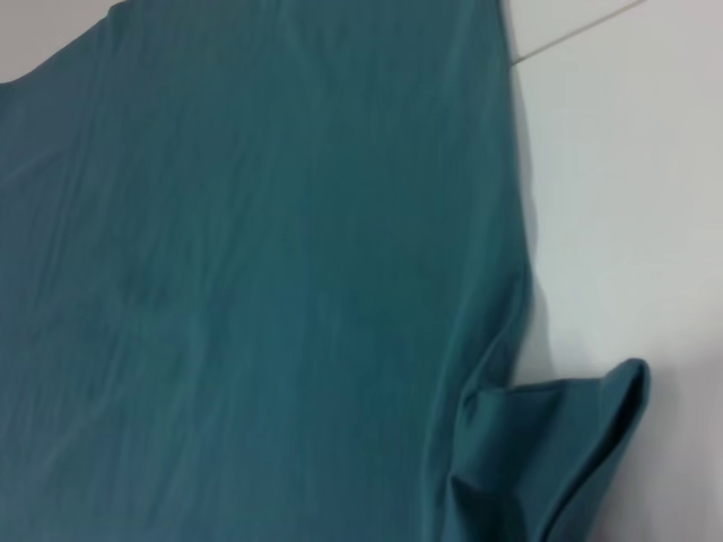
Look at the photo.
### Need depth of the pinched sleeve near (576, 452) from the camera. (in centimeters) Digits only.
22.3

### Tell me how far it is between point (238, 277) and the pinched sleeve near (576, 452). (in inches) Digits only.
8.0

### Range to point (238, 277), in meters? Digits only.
0.362

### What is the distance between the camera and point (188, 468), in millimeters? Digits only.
325

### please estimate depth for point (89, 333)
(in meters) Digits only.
0.421

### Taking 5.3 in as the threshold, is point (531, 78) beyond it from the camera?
Yes.

